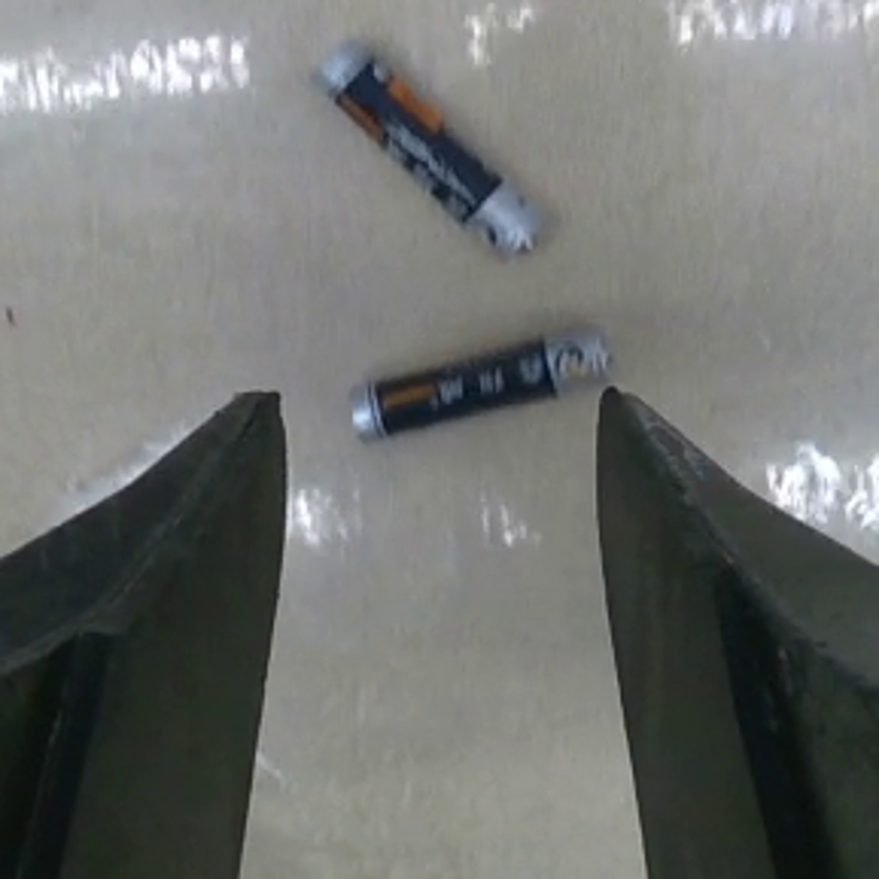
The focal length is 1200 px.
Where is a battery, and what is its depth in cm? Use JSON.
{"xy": [354, 77], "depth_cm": 18.6}
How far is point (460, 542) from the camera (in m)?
0.206
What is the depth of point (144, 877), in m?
0.083
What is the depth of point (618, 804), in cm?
21.1
